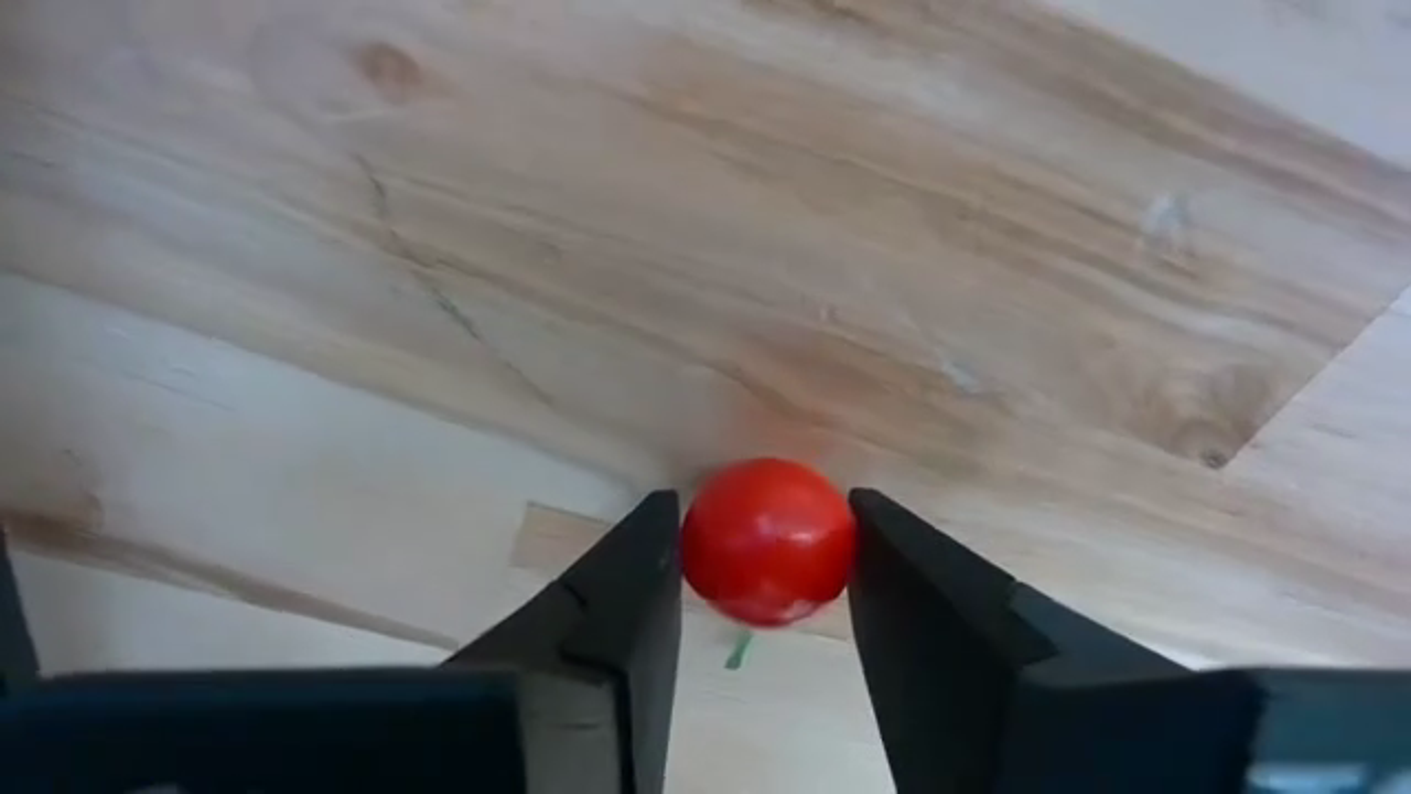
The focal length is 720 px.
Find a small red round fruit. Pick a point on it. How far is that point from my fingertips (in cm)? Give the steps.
Where the fingertips would meet: pixel (777, 529), depth ≈ 11.0 cm
Small red round fruit: pixel (768, 541), depth ≈ 9.1 cm
Ahead = object depth - fingertip depth = 9.1 - 11.0 = -1.9 cm
Right of the fingertips ≈ -0.3 cm
Down from the fingertips ≈ -0.2 cm
Distance = √(ahead² + right² + down²) = √((-1.9)² + (-0.3)² + (-0.2)²) = 1.9 cm
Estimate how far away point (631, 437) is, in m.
0.11
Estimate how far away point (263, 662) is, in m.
0.14
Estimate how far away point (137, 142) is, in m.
0.08
